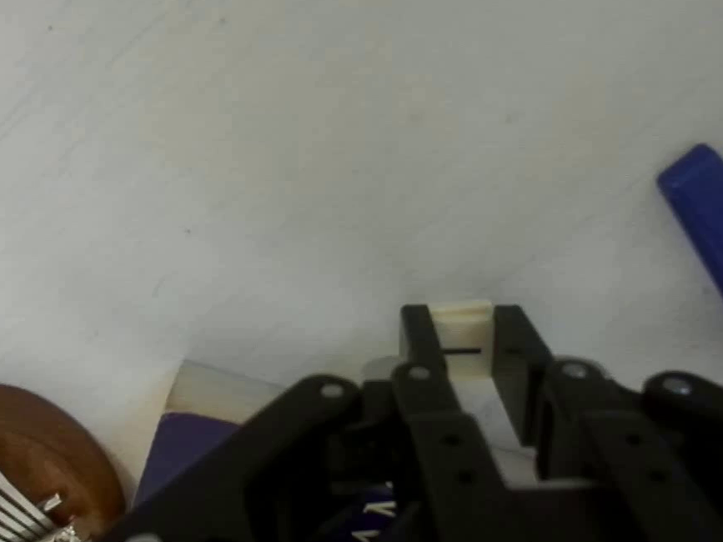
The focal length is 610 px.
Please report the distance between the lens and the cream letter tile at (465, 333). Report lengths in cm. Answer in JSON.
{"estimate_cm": 17.1}
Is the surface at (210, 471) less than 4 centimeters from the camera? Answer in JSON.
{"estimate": false}
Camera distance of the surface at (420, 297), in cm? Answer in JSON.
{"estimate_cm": 17.5}
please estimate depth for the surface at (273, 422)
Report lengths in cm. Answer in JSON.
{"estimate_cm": 10.9}
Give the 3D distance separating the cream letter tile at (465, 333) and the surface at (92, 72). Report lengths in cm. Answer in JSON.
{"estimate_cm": 11.6}
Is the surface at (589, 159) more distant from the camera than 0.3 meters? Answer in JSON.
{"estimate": false}
